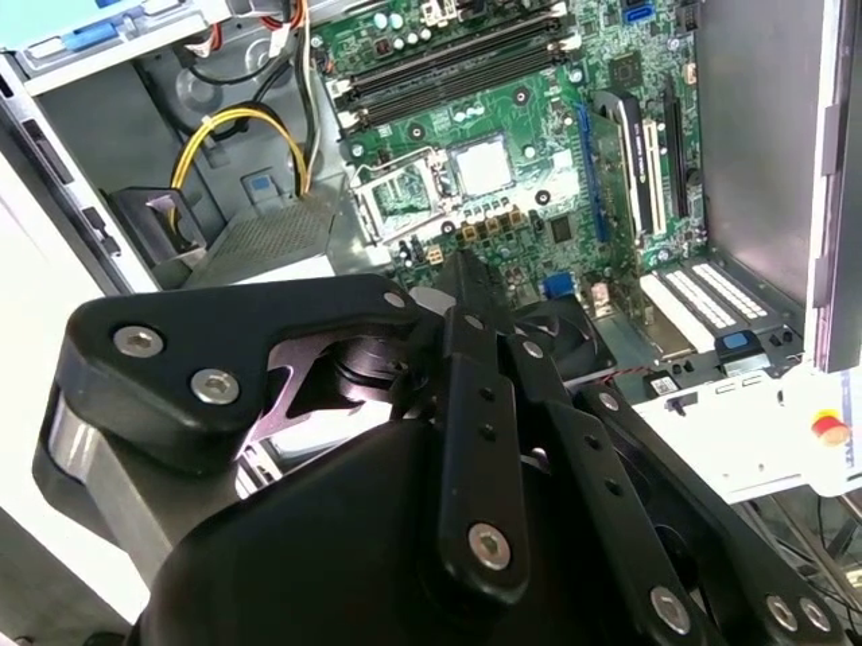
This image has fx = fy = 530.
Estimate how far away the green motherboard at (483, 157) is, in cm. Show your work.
Physical span ≈ 25.5 cm
Edges: (350, 157), (699, 157)
Apparent span = 699 - 350 = 349 px
Distance = focal length · physical span / apparent span = 530 · 25.5 / 349 = 38.7 cm
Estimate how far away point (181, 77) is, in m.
0.353
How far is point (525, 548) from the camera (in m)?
0.066
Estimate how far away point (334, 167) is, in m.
0.388
